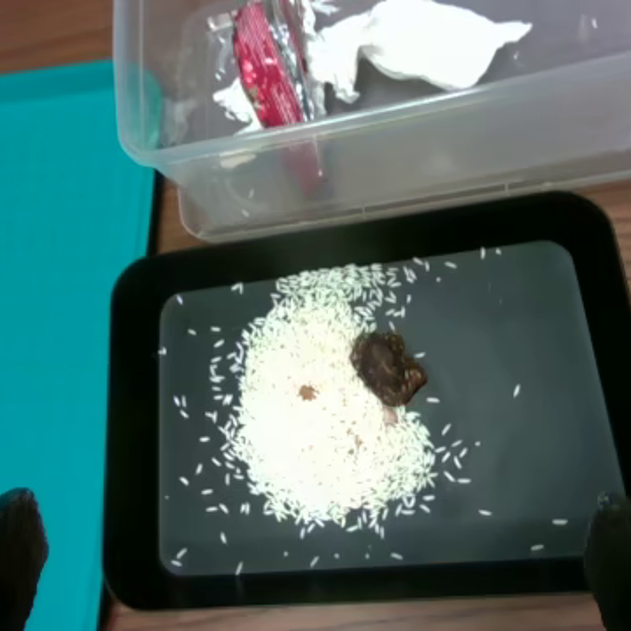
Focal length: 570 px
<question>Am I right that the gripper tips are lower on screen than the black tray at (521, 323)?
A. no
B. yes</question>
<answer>B</answer>
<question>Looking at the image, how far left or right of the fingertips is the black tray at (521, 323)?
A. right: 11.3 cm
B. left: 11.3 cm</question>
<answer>A</answer>
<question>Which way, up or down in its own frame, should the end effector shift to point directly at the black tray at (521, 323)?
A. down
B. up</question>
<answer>A</answer>
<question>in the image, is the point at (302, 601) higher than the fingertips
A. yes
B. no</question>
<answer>B</answer>
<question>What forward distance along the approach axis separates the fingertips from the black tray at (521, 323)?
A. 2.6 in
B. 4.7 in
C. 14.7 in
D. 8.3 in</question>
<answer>D</answer>
